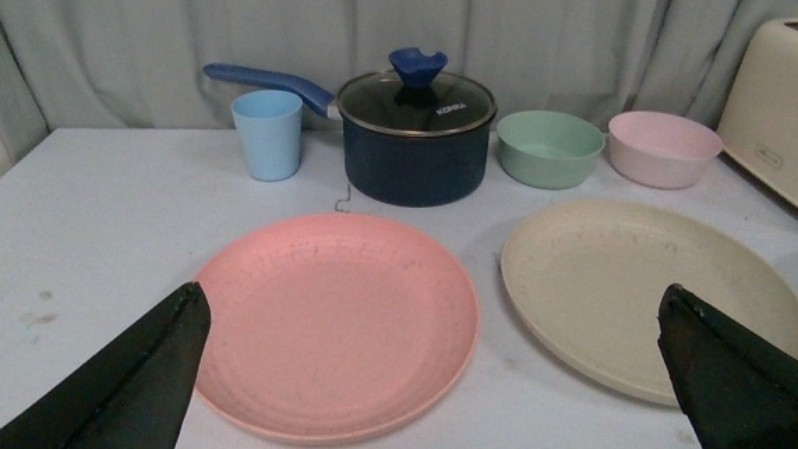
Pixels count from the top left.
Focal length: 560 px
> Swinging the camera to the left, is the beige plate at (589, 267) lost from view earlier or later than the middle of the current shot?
Earlier.
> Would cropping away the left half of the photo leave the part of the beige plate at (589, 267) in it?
Yes.
